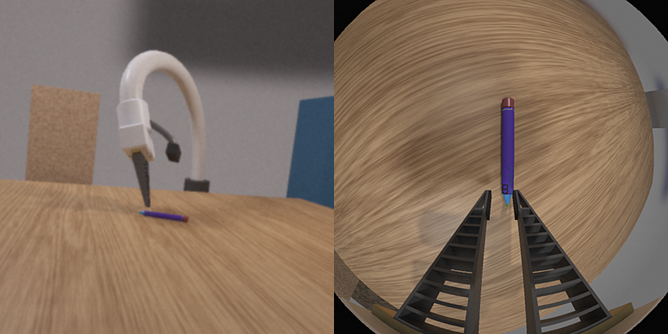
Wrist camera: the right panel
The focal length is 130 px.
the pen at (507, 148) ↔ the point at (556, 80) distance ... 4.5 inches.
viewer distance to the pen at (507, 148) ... 4.2 inches.
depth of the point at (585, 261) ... 8.1 inches.
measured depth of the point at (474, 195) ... 4.4 inches.
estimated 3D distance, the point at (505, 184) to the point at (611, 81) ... 13.0 inches.
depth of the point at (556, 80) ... 5.0 inches.
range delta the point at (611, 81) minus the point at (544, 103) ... 1.9 inches.
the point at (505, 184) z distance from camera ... 4.3 inches.
